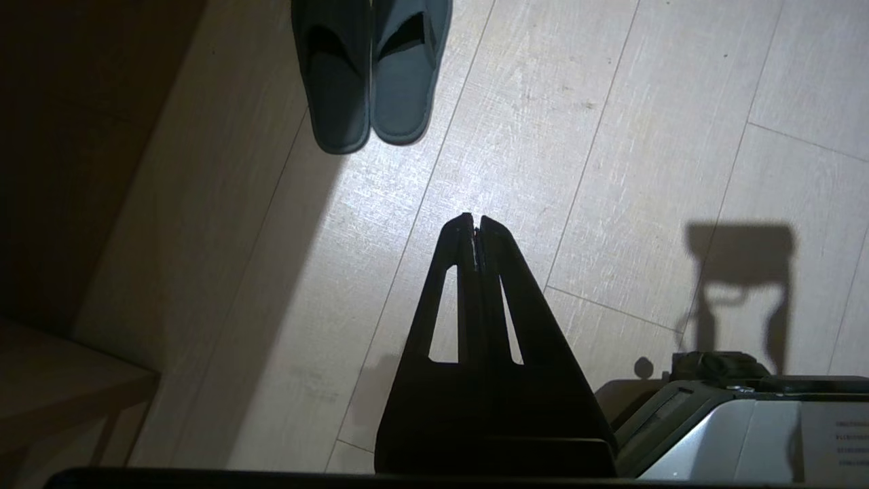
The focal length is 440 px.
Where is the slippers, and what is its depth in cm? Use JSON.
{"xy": [370, 75], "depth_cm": 60.9}
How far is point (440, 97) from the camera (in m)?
0.618
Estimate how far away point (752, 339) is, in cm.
59.3
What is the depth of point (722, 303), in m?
0.598
